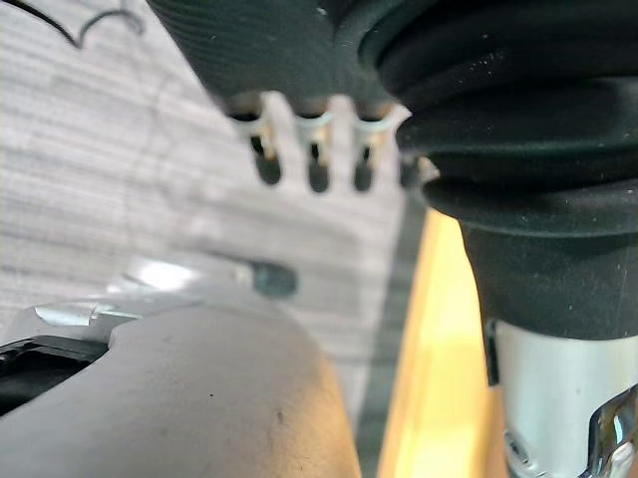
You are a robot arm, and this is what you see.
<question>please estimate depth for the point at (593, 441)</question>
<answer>112 mm</answer>
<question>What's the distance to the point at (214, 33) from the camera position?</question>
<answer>93 mm</answer>
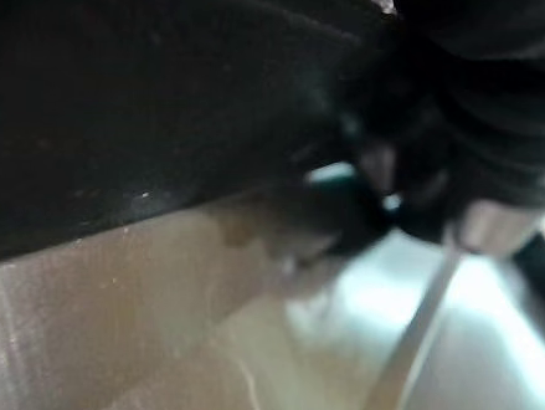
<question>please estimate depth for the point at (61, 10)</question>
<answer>27 mm</answer>
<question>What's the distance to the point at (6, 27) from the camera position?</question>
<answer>26 mm</answer>
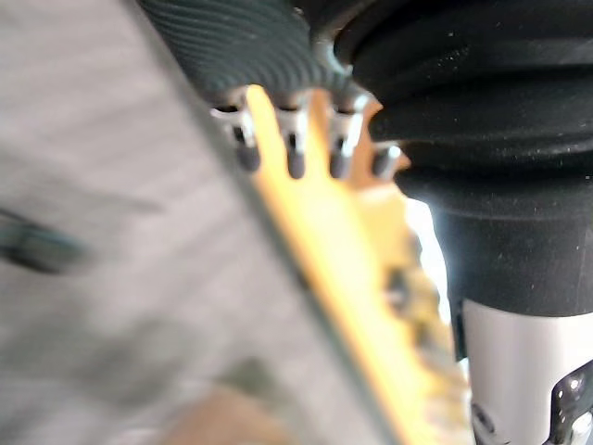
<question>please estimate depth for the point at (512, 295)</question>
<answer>65 mm</answer>
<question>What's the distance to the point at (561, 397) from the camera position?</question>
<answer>68 mm</answer>
